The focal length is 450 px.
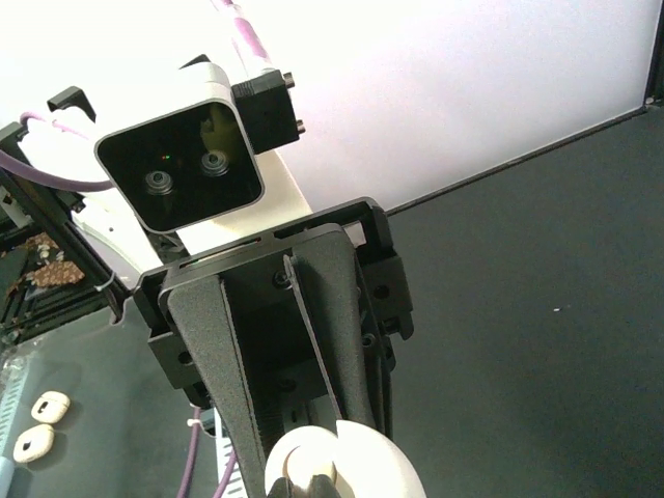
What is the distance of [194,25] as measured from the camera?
574mm

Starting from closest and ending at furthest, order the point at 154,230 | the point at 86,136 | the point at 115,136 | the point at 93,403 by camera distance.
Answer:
the point at 115,136, the point at 154,230, the point at 86,136, the point at 93,403

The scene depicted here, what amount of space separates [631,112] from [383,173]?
1.396ft

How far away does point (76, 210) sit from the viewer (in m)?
0.453

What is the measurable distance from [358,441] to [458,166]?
772 mm

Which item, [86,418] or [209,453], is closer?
[209,453]

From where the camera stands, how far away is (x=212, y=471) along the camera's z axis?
51.1cm

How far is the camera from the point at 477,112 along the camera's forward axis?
77.2 cm

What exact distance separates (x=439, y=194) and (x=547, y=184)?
157 mm

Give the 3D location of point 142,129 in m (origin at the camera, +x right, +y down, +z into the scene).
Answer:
(-0.052, -0.033, 0.119)

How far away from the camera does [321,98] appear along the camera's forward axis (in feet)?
2.233

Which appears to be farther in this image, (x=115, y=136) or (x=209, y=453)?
(x=209, y=453)

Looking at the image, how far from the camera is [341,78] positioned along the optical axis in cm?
67.2

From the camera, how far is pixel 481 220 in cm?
68.9

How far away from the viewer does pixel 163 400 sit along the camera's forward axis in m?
0.600

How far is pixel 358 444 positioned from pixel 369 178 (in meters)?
0.704

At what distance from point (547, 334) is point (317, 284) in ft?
1.526

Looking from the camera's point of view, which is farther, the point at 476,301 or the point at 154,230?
the point at 476,301

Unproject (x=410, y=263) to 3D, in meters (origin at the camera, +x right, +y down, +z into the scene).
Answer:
(0.112, 0.021, 0.667)

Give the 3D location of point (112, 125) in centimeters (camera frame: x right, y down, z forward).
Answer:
(-6.1, -3.4, 11.9)

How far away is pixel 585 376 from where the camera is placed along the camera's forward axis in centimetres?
48.2

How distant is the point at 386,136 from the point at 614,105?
423 mm

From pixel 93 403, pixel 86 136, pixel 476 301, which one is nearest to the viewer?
pixel 86 136
